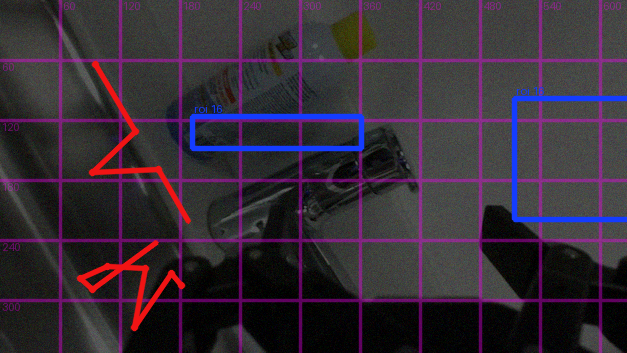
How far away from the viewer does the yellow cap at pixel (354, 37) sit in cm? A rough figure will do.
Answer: 29 cm
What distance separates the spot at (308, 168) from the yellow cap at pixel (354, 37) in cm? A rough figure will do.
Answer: 11 cm
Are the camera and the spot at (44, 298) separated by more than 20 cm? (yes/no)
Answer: Yes
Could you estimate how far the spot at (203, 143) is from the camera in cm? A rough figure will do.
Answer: 33 cm
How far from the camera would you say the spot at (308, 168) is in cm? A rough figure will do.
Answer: 31 cm
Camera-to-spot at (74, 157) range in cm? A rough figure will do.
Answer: 32 cm
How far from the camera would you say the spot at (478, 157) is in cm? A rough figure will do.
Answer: 34 cm
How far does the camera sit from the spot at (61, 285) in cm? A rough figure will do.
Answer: 32 cm
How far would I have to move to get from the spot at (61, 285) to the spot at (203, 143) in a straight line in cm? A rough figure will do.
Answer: 18 cm
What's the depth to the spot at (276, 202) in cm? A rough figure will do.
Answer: 31 cm
